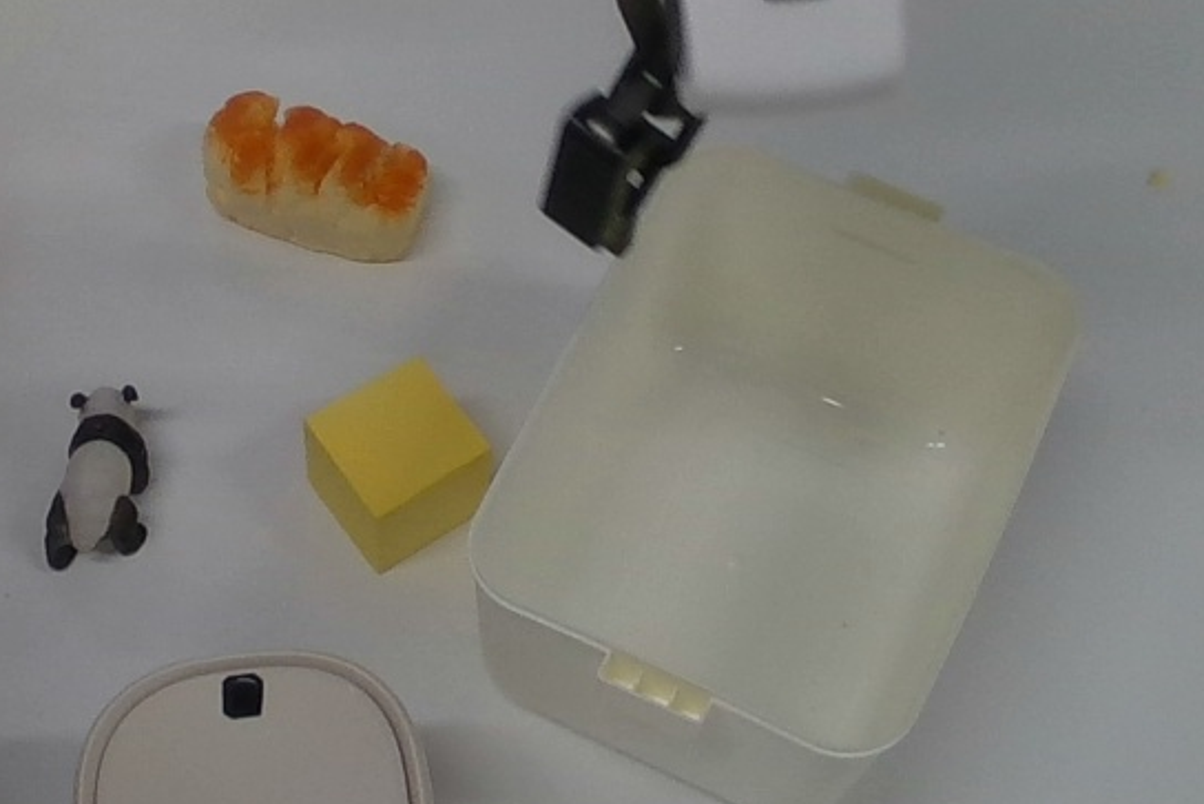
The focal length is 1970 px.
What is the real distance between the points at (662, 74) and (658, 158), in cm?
4.5
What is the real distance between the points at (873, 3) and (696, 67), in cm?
5.4
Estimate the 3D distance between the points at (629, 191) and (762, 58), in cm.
14.9
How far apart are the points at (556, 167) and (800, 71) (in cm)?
13.8
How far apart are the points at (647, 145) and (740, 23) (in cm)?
13.8
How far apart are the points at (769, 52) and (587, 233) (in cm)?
15.0
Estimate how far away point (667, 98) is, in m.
0.67
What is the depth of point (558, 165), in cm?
68.7
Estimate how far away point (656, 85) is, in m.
0.67
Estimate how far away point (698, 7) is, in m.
0.56
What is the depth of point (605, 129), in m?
0.66
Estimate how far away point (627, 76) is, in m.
0.67
